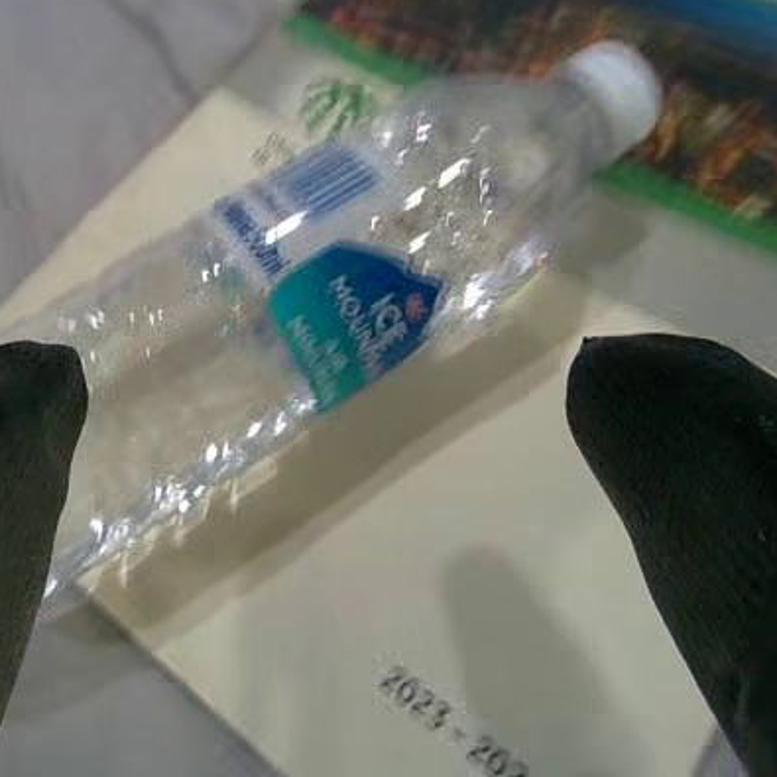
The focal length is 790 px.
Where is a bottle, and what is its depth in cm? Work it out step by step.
Position in the image: (388, 240)
Opposite edges: (251, 185), (376, 378)
Span in pixels = sqrt((376 - 251)^2 + (378 - 185)^2) = 230 px
True span: about 5.1 cm
Depth = focal length * true span / span in pixels = 790 * 5.1 / 230 = 17.5 cm
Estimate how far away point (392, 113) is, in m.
0.19
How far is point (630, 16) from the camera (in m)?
0.24
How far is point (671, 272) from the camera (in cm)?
20.2
